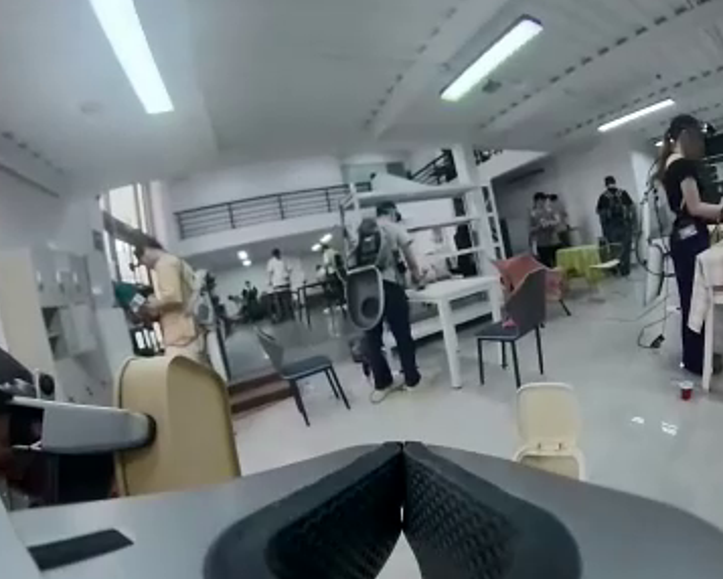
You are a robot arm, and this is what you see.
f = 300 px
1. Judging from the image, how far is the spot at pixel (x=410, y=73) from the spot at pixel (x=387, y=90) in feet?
1.3 ft
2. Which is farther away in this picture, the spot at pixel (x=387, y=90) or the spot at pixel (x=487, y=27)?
the spot at pixel (x=387, y=90)
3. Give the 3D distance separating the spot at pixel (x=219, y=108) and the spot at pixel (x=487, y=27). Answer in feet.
8.1 ft
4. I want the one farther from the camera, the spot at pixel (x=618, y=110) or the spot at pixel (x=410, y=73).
the spot at pixel (x=618, y=110)
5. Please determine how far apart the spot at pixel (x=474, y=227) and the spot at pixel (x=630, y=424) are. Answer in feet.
11.4 ft
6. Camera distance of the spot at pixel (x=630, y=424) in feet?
3.6 ft
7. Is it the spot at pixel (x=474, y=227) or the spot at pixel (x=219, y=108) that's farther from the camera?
the spot at pixel (x=474, y=227)
